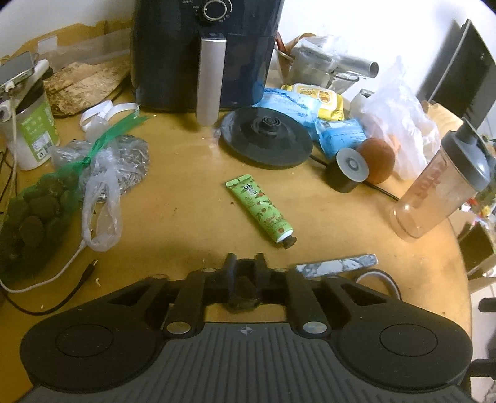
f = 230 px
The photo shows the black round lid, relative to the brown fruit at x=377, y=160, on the left.
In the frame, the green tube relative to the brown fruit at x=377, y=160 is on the left.
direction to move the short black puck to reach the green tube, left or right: left
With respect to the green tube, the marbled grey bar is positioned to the right in the frame.
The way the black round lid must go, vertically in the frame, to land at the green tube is down.
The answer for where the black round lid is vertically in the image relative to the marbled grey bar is up.
